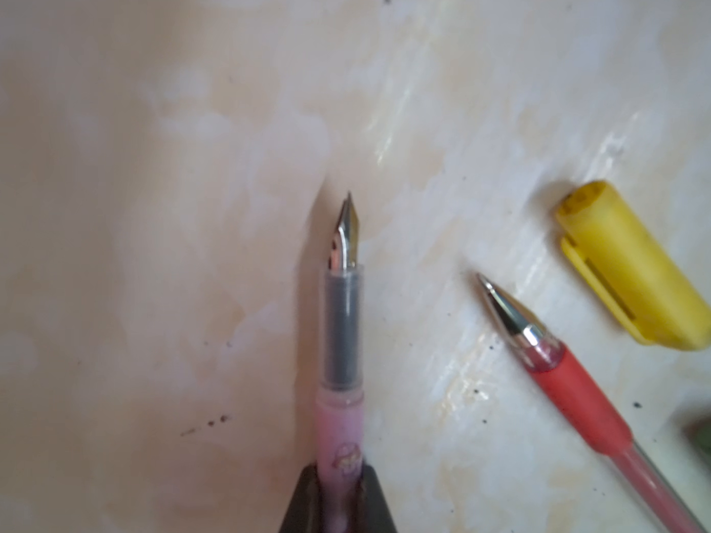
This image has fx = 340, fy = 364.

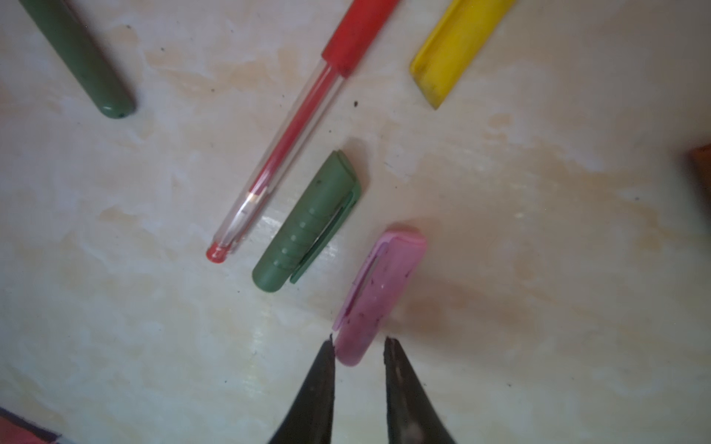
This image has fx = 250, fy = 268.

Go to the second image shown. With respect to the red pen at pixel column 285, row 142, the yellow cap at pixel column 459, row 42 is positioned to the right in the frame.
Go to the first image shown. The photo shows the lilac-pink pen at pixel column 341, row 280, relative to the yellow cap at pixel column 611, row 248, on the left.
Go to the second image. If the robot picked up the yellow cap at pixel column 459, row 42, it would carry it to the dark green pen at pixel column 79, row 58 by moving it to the left in the frame.
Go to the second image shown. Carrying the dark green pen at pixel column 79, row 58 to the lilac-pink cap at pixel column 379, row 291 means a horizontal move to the right in the frame.
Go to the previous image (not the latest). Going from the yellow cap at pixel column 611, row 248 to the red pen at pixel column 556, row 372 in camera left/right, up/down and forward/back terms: 0.2 inches to the left, 1.0 inches down and 0.3 inches forward.
